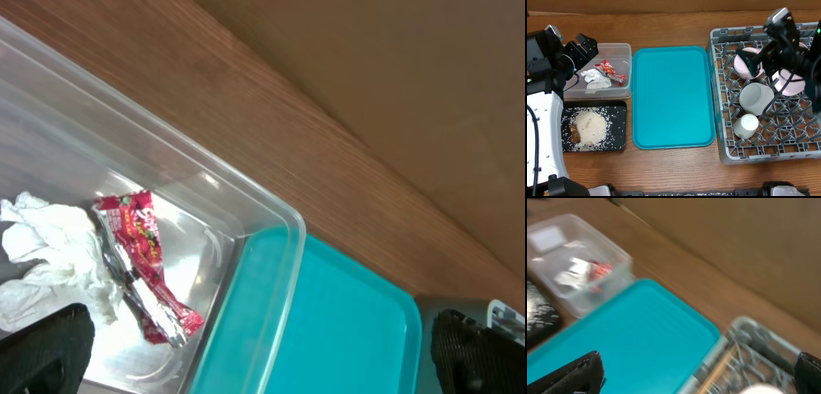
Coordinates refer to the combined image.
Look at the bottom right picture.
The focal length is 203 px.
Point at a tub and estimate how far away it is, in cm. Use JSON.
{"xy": [569, 251], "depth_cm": 67.6}
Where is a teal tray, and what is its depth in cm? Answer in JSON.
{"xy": [625, 332], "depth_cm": 49.5}
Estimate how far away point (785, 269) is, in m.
0.491
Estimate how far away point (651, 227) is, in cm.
80.5
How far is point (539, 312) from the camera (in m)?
0.516
